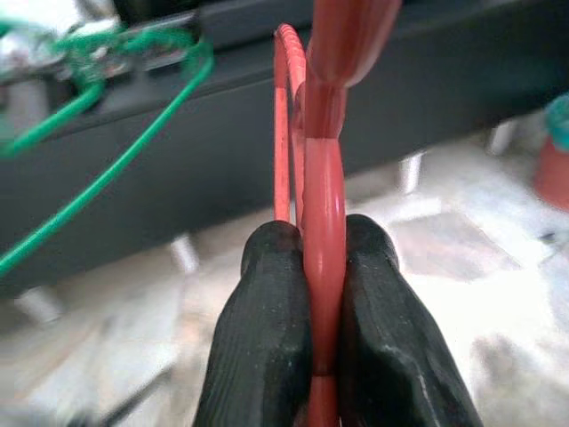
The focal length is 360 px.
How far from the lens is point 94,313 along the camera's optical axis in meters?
0.967

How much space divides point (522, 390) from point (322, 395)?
88.0 centimetres

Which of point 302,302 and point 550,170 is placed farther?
point 550,170

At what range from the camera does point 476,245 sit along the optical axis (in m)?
0.993

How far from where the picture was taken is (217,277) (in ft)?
3.322

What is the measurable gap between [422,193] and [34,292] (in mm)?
1143

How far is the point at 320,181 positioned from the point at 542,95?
122.6 centimetres

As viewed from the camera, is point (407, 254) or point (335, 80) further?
point (407, 254)

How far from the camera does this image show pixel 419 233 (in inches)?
41.33

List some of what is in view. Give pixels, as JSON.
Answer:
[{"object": "red hanger", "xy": [322, 178]}]

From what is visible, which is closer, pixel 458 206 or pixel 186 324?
pixel 186 324

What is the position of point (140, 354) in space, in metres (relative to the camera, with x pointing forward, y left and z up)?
(0.868, 0.359, -0.348)

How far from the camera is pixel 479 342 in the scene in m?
0.804

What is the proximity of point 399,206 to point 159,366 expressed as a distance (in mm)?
819

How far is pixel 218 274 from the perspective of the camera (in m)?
1.020

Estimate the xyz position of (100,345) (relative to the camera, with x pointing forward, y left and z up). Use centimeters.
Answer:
(89.6, 47.2, -33.8)

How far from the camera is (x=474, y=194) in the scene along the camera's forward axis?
3.754 ft

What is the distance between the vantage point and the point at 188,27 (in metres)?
0.817
